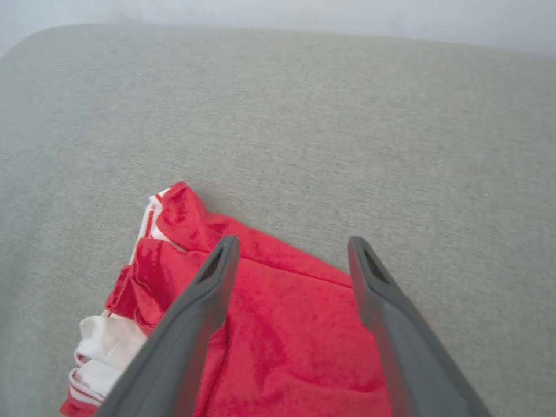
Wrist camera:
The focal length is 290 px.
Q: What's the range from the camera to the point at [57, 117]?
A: 343 millimetres.
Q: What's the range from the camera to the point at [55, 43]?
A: 445 millimetres.
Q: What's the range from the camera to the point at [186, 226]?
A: 222 millimetres.
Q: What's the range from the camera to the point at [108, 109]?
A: 330 millimetres.
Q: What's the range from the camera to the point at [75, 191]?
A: 284 millimetres.
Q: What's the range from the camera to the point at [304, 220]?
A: 229 millimetres.
